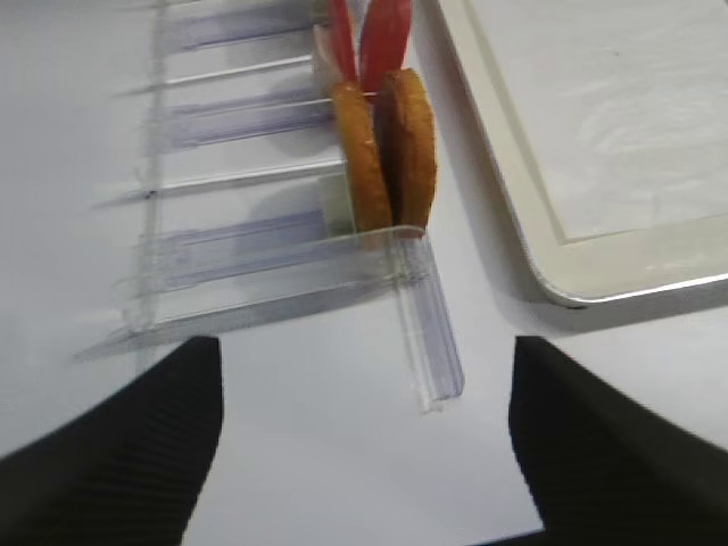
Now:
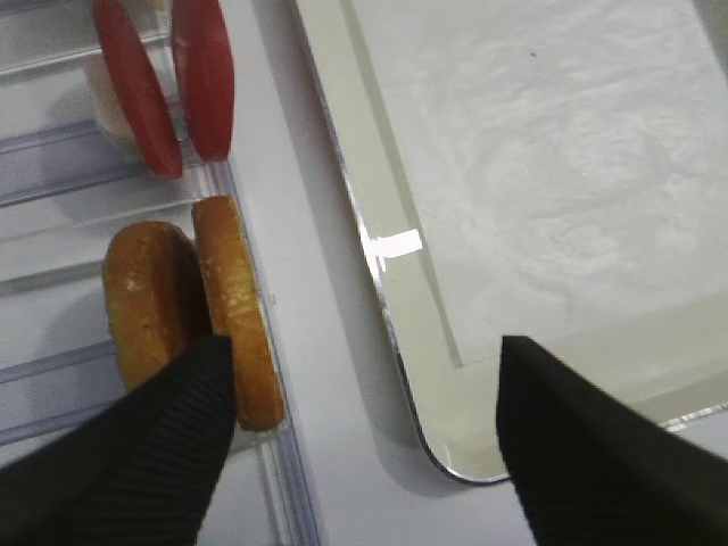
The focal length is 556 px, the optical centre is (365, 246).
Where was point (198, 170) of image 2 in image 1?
hidden
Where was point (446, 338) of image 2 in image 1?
[553, 225]
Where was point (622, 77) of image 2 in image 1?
[691, 68]
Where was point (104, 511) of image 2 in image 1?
on the gripper
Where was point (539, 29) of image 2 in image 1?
[621, 40]
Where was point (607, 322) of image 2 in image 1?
[694, 221]
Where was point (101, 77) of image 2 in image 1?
[325, 30]
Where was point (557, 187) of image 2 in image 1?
[643, 131]
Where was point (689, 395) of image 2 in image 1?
out of view
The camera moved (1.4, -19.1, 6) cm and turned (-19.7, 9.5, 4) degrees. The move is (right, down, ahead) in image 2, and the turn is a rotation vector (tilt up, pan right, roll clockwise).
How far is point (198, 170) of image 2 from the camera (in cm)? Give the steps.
In image 1: hidden, so can't triangulate
Estimated depth ≈ 30.2 cm
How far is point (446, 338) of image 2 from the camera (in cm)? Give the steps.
In image 1: (553, 225)
Lens distortion: small
Without the rotation = (553, 225) rotated by (19.7, -9.5, -4) degrees = (456, 17)
Shift in y = 17 − 338 = -321 px
Pixels from centre = 17 − 246 = -229 px
Depth = (focal length × move down − pixels from centre × move ahead) ÷ shift = (556 × (-19.1) − (-229) × 6) ÷ (-321) = (-10619.6 − (-1374)) ÷ (-321) = -9245.6 ÷ (-321) = 28.8 cm
